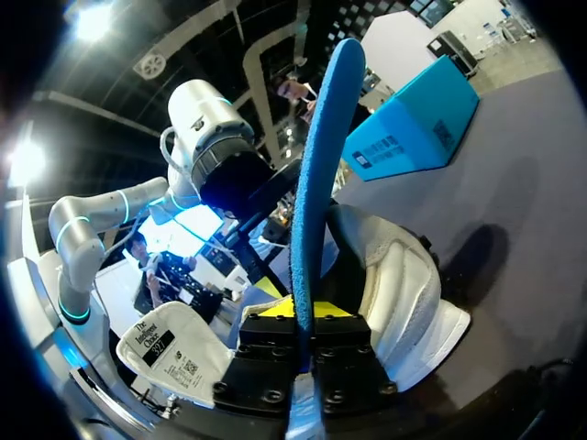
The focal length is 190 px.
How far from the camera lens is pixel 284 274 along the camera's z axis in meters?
0.545

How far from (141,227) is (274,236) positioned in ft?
6.203

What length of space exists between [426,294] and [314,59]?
7909mm

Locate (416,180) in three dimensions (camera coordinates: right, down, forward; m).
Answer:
(0.207, -0.085, 0.312)

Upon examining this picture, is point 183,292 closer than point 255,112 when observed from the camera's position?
Yes

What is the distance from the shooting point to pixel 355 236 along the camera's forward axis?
101mm

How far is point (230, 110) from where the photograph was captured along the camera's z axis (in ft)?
0.701

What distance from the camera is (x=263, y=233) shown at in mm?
2785

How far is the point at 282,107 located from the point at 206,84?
295.33 inches

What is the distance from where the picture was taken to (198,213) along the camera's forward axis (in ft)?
5.444

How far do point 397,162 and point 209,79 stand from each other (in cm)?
569.2

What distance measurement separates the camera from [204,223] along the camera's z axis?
167.5 cm

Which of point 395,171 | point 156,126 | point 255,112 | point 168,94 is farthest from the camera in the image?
point 255,112

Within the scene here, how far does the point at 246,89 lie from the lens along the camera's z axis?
475.4 centimetres

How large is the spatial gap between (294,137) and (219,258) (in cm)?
522.2

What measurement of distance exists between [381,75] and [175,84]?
5.697 m

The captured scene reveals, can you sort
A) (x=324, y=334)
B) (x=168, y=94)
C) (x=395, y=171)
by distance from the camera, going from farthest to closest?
(x=168, y=94) → (x=395, y=171) → (x=324, y=334)

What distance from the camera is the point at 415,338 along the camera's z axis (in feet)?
0.287

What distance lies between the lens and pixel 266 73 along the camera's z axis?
4.689 meters

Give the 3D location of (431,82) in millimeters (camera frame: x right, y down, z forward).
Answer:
(233, -265, 227)

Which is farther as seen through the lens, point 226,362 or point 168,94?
point 168,94

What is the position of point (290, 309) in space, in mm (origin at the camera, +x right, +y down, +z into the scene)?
(-8, 44, 94)

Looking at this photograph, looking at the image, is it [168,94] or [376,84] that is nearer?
[168,94]
